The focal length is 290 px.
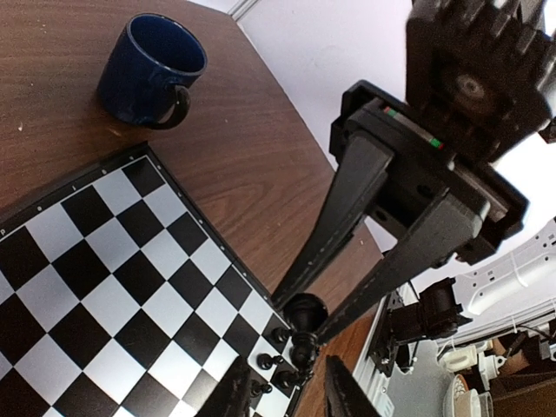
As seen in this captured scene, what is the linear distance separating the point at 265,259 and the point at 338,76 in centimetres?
45.5

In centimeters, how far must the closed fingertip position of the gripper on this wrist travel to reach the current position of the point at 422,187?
8.8

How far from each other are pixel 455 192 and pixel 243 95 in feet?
1.385

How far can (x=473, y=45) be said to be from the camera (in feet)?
0.135

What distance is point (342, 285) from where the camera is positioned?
43.2 centimetres

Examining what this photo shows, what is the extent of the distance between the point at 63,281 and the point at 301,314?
0.499ft

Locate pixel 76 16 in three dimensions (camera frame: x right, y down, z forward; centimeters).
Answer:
(-26.1, -25.0, 24.0)

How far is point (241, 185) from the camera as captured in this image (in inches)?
13.92

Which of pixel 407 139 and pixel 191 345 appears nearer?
pixel 407 139

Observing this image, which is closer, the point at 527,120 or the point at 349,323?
the point at 527,120

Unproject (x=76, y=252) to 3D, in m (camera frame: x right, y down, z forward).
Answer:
(-0.141, 0.024, 0.162)

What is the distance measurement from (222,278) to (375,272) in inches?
6.94

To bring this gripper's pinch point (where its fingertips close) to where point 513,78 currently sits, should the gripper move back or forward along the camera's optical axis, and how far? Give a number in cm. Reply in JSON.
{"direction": "back", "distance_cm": 5.3}

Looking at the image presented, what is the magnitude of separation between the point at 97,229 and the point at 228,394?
0.169 metres

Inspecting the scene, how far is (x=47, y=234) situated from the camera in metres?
0.150

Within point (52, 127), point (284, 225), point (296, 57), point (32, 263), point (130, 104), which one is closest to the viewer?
point (32, 263)

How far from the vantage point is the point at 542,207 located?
46.3 cm

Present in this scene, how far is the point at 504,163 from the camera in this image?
482 mm

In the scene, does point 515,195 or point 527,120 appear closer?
point 527,120

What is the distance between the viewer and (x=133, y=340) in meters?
0.167

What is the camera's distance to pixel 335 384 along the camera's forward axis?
0.073 metres

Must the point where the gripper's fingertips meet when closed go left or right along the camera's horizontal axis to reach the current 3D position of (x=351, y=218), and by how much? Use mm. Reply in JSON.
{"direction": "right", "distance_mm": 24}

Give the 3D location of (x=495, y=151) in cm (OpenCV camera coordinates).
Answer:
(5.9, -1.8, 6.7)

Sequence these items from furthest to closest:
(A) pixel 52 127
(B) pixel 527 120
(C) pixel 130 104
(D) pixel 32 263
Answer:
(C) pixel 130 104
(A) pixel 52 127
(D) pixel 32 263
(B) pixel 527 120

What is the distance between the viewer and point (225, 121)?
1.264ft

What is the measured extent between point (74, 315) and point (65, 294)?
14 millimetres

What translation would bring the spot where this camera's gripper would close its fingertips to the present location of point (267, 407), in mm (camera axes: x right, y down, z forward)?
(-17, 113, 126)
